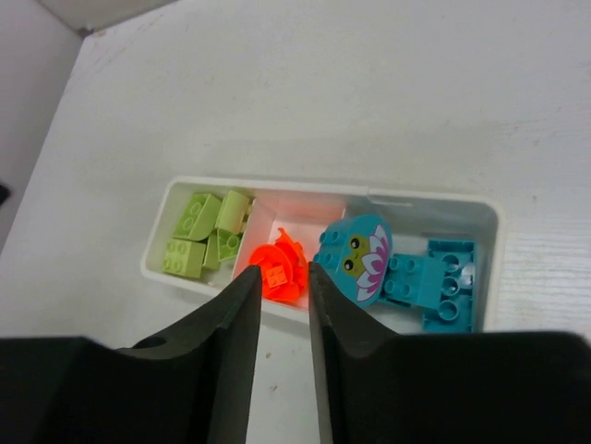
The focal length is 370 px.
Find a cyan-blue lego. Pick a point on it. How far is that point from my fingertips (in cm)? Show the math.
Where the fingertips would meet: at (284, 272), depth ≈ 14.9 cm
Cyan-blue lego: at (355, 244), depth ≈ 24.1 cm
Forward = object depth - fingertip depth = 24.1 - 14.9 = 9.2 cm
Right of the fingertips ≈ 4.4 cm
Down from the fingertips ≈ -0.6 cm
Total distance = √(forward² + right² + down²) = √(9.2² + 4.4² + (-0.6)²) = 10.2 cm
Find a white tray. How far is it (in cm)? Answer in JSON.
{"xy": [300, 207], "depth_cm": 31.1}
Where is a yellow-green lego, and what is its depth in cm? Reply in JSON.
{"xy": [183, 258], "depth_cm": 33.1}
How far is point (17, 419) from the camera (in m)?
0.03
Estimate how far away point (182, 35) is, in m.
0.53
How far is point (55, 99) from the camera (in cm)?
70.6
